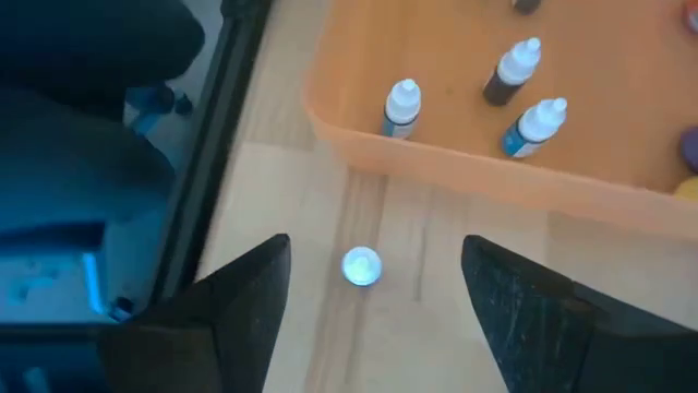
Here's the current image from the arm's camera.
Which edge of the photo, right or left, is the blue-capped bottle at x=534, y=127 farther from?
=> left
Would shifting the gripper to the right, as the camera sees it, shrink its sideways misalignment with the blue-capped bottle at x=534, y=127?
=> yes
